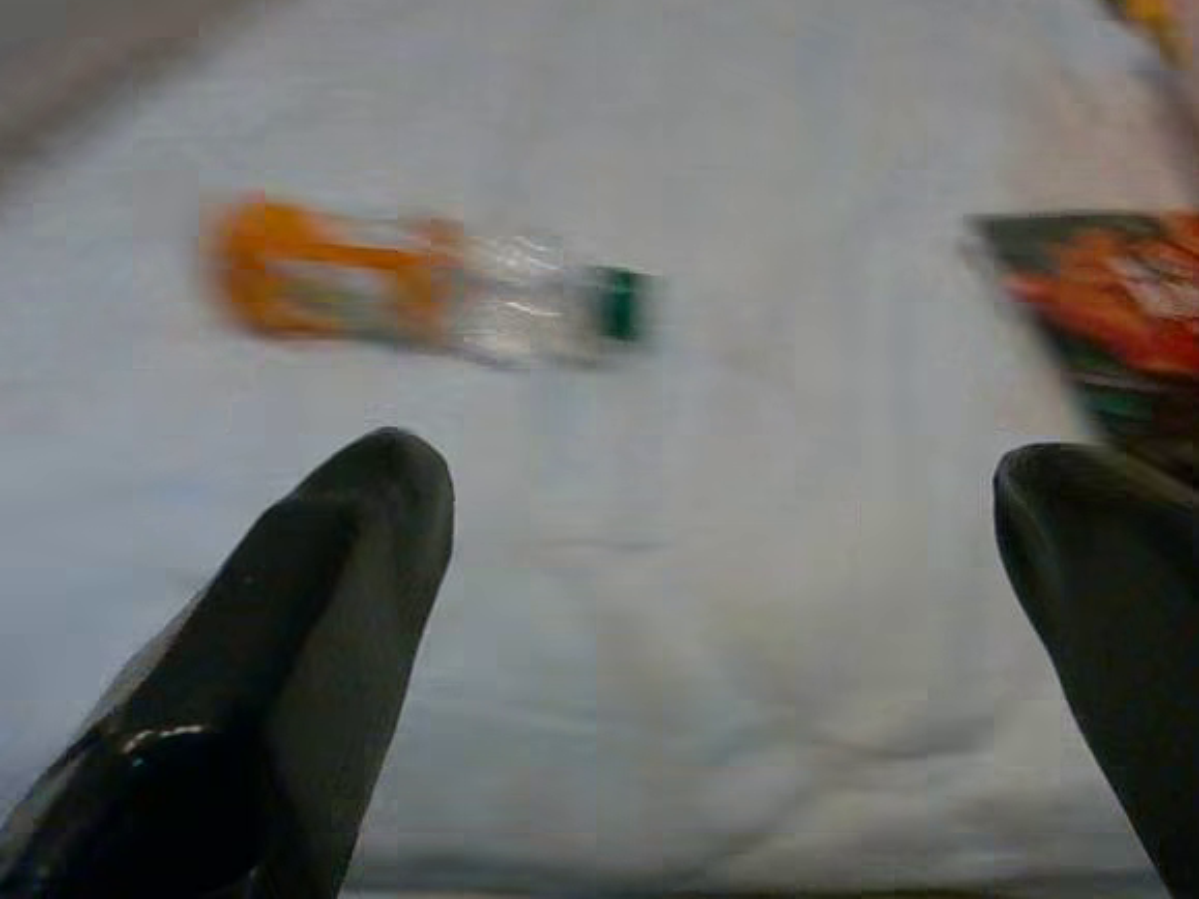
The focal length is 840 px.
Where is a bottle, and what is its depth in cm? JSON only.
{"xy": [435, 282], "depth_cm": 38.0}
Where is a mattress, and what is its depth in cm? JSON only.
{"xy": [729, 655], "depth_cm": 28.0}
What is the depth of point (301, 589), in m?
0.066
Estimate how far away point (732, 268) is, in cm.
44.1
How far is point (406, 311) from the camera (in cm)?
37.1
